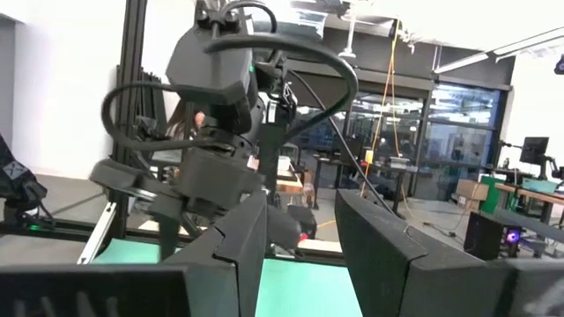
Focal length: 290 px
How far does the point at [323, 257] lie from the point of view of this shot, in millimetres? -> 728 mm
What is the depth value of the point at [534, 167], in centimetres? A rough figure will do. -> 327 cm
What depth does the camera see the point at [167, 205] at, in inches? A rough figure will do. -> 9 in
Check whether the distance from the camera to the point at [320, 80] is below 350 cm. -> no
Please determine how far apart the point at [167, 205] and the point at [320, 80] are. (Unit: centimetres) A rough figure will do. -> 484 cm
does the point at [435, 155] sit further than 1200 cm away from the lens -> no
